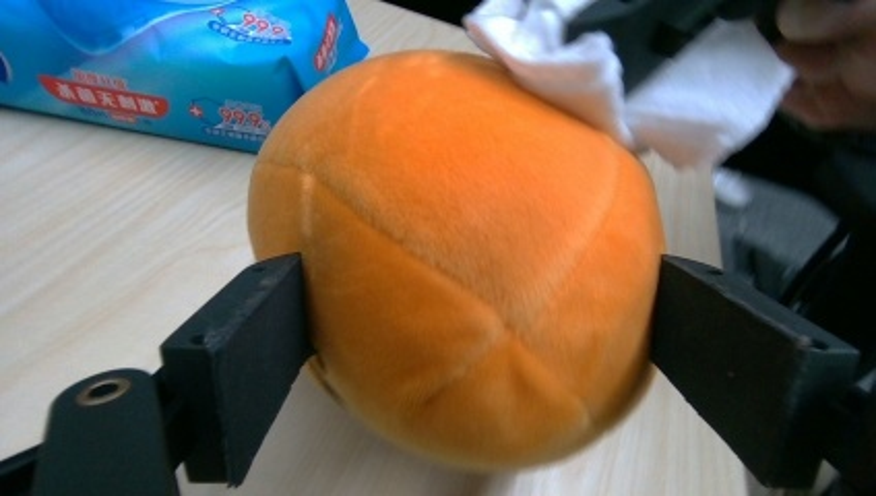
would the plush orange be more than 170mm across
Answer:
No
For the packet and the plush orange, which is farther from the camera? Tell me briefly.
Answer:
The packet sits farther back.
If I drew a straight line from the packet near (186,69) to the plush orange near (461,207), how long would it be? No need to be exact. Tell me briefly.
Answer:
That's roughly 199mm.
